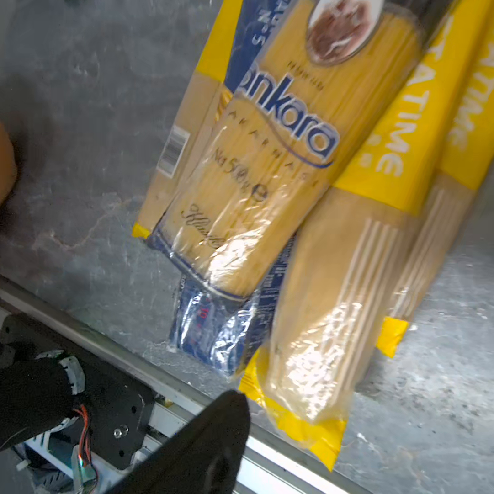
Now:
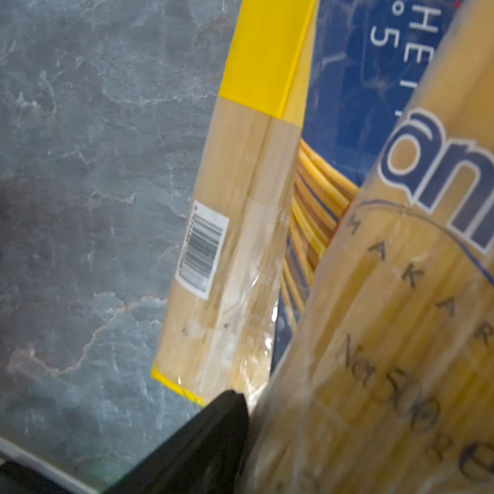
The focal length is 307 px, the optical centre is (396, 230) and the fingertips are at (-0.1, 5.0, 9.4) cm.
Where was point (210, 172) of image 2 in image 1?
[184, 110]
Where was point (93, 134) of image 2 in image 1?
[120, 92]
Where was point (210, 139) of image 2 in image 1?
[187, 92]
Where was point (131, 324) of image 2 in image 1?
[124, 213]
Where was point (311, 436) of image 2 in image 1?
[198, 190]
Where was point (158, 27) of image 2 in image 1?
[169, 34]
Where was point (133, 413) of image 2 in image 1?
[115, 274]
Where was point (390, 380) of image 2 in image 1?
[231, 163]
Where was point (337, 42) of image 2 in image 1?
[240, 41]
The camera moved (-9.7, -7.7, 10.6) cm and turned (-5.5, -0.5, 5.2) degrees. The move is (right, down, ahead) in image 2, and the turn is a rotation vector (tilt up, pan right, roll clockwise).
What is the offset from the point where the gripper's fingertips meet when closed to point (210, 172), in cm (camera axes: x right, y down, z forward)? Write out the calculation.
In image 1: (184, 110)
Lens distortion: small, but non-square pixels can throw off triangulation
Depth by eye ≈ 14.2 cm
Right of the camera ≈ -8.6 cm
Down from the camera ≈ -2.5 cm
From the fingertips = (right, down, depth) - fingertips = (-8.6, -2.5, 14.2) - (-0.1, 5.0, 9.4) = (-8.5, -7.5, 4.8) cm
Between the fingers? no
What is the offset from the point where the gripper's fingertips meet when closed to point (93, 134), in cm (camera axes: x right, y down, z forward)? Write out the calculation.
In image 1: (120, 92)
Lens distortion: small, but non-square pixels can throw off triangulation
Depth by eye ≈ 19.3 cm
Right of the camera ≈ -19.0 cm
Down from the camera ≈ -5.7 cm
From the fingertips = (right, down, depth) - fingertips = (-19.0, -5.7, 19.3) - (-0.1, 5.0, 9.4) = (-18.9, -10.7, 9.9) cm
Between the fingers? no
